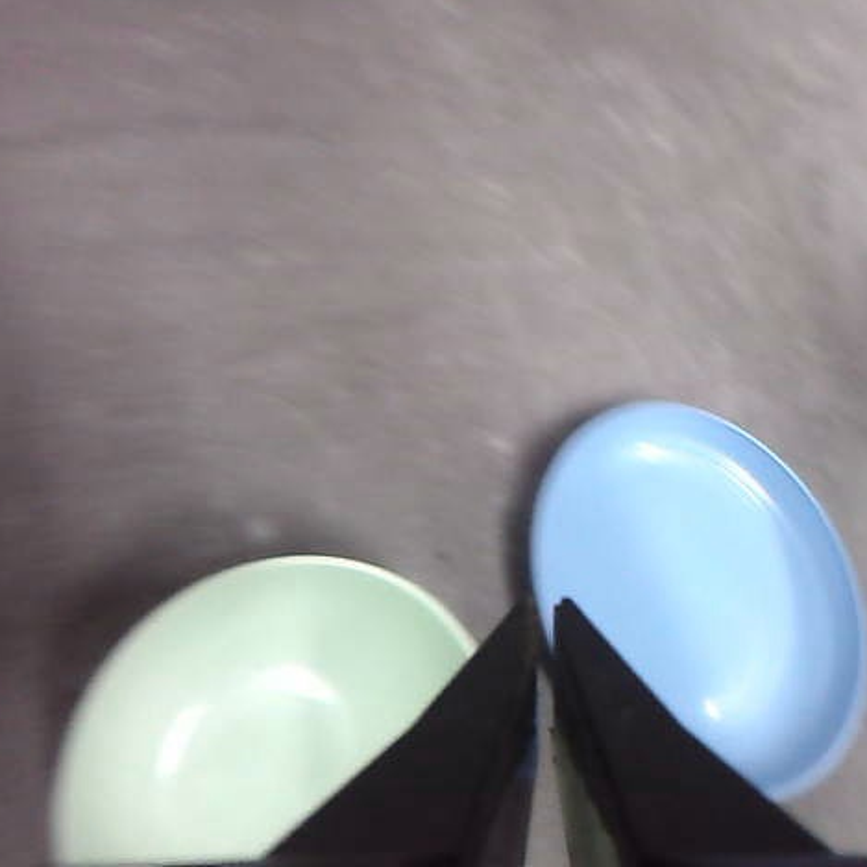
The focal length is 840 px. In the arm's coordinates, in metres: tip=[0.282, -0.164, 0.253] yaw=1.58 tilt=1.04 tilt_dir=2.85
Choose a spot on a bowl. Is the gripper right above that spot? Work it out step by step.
Bowl: pixel (265, 708)
Going straight down, the gripper lands at: (258, 853)
Offset right in the image ≈ -0.007 m
Offset up in the image ≈ 0.049 m
Image right, in the arm's axes = (cos(yaw), sin(yaw)) = (cos(1.58), sin(1.58)) = (-0.009, 1.000)
Image up, in the arm's axes = (-sin(yaw), cos(yaw)) = (-1.000, -0.009)
Move = offset right × image right + offset up × image up = -0.007 × (-0.009, 1.000) + 0.049 × (-1.000, -0.009) = (-0.049, -0.007) m
Target = tip + move = (0.282, -0.164) + (-0.049, -0.007) = (0.233, -0.171) m
Length of the move = √((-0.049)² + (-0.007)²) = 0.049 m
Lined up (within 0.02 m)? 0.049 ≥ 0.02, so no
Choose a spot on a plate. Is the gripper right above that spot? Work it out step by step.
Plate: pixel (701, 592)
Going straight down, the gripper lands at: (258, 853)
Offset right in the image ≈ 0.197 m
Offset up in the image ≈ 0.130 m
Image right, in the arm's axes = (cos(yaw), sin(yaw)) = (cos(1.58), sin(1.58)) = (-0.009, 1.000)
Image up, in the arm's axes = (-sin(yaw), cos(yaw)) = (-1.000, -0.009)
Move = offset right × image right + offset up × image up = 0.197 × (-0.009, 1.000) + 0.130 × (-1.000, -0.009) = (-0.132, 0.196) m
Target = tip + move = (0.282, -0.164) + (-0.132, 0.196) = (0.150, 0.032) m
Length of the move = √((-0.132)² + 0.196²) = 0.236 m
Lined up (within 0.02 m)? 0.236 ≥ 0.02, so no
